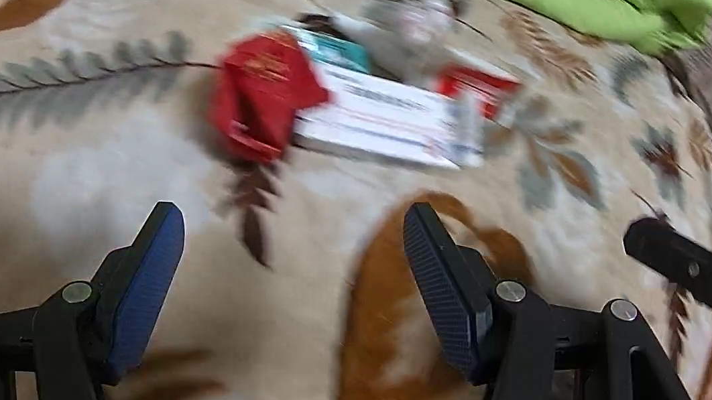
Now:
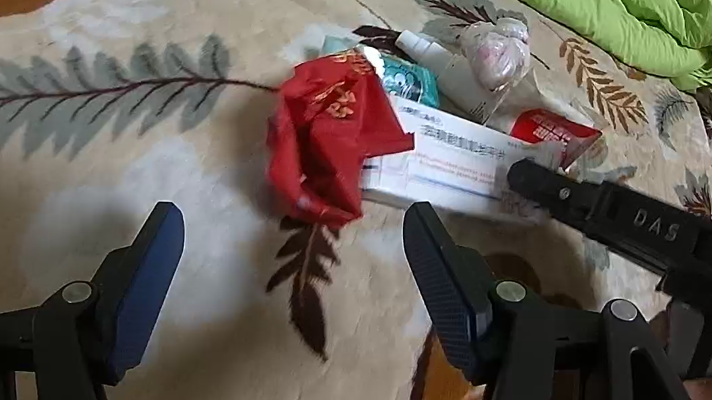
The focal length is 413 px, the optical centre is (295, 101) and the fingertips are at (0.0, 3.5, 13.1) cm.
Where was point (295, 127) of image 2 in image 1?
[236, 90]
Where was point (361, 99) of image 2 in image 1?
[289, 66]
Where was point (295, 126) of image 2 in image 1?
[236, 90]
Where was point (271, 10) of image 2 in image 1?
[221, 7]
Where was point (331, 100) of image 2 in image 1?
[263, 68]
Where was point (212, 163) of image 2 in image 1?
[176, 125]
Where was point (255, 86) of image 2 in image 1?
[209, 66]
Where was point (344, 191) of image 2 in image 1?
[274, 133]
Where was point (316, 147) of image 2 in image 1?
[252, 103]
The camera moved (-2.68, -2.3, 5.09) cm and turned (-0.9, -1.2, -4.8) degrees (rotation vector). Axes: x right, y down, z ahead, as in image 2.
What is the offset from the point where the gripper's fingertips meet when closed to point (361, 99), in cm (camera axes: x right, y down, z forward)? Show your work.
Match in image 1: (289, 66)
Lens distortion: small
With the camera's turn undone = (289, 66) rotated by (0.9, 1.2, 4.8) degrees = (301, 59)
Shift in x = 301 - 361 = -60 px
Pixels from centre = 301 - 295 = 6 px
Depth = (focal length × move right - pixels from centre × move ahead) / shift = (413 × (-2.68) - 6 × 5.09) / (-60) = (-1106.84 - 30.54) / (-60) = -1137.38 / (-60) = 19.0 cm
Right of the camera = (x - centre x) × depth / focal length = (361 - 295) × 19.0 / 413 = 3.0 cm
Down from the camera = (y - centre y) × depth / focal length = (99 - 101) × 19.0 / 413 = -0.1 cm
From the fingertips = (right, down, depth) - fingertips = (3.0, -0.1, 19.0) - (0.0, 3.5, 13.1) = (3.0, -3.6, 5.9) cm
Would closing now pinch that exact spot? no
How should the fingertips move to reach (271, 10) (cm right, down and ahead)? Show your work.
Match in image 1: (221, 7)
Lens distortion: small
With the camera's turn undone = (221, 7) rotated by (0.9, 1.2, 4.8) degrees = (238, -5)
Shift in x = 238 - 271 = -33 px
Pixels from centre = 238 - 295 = -57 px
Depth = (focal length × move right - pixels from centre × move ahead) / shift = (413 × (-2.68) - (-57) × 5.09) / (-33) = (-1106.84 - (-290.13)) / (-33) = -816.71 / (-33) = 24.7 cm
Right of the camera = (x - centre x) × depth / focal length = (271 - 295) × 24.7 / 413 = -1.4 cm
Down from the camera = (y - centre y) × depth / focal length = (10 - 101) × 24.7 / 413 = -5.4 cm
From the fingertips = (right, down, depth) - fingertips = (-1.4, -5.4, 24.7) - (0.0, 3.5, 13.1) = (-1.4, -8.9, 11.6) cm
Would closing now pinch that exact spot? no
